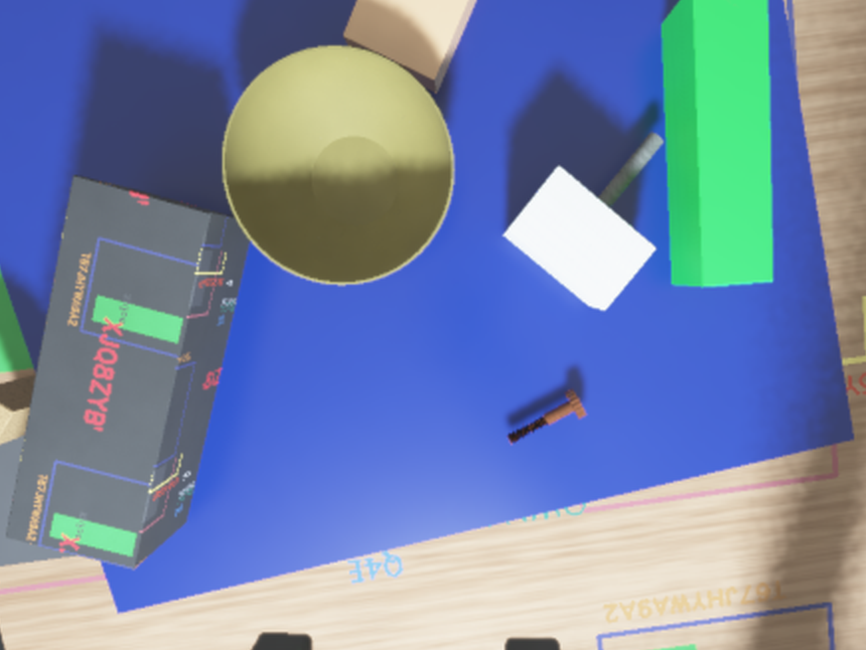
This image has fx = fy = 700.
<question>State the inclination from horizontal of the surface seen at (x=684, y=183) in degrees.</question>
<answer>90</answer>
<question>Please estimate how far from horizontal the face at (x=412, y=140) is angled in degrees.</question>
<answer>44</answer>
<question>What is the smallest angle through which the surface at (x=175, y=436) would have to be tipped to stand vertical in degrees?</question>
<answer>0</answer>
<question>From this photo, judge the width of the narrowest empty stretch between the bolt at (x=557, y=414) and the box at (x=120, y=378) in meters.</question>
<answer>0.19</answer>
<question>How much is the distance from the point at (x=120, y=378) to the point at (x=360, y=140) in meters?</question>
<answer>0.19</answer>
